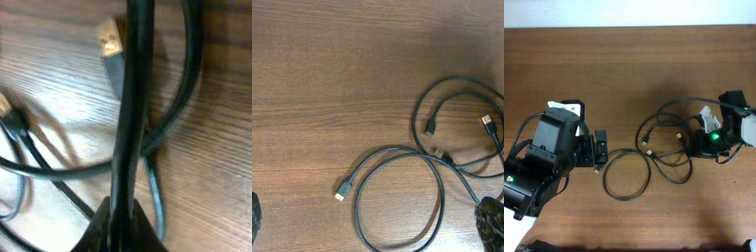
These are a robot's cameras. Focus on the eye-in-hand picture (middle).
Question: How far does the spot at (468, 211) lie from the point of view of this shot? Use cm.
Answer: 35.4 cm from the camera.

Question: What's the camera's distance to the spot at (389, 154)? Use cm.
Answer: The camera is 34.6 cm from the spot at (389, 154).

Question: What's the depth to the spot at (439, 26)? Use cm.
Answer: It's about 41.2 cm away.

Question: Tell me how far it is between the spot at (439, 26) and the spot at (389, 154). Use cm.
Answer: I get 25.0 cm.

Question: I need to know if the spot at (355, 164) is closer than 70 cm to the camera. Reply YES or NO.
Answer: YES

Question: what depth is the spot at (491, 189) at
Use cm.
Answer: The depth is 36.9 cm.

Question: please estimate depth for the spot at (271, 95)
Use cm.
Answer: The depth is 32.7 cm.

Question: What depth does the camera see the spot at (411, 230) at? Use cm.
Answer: I'd estimate 33.0 cm.

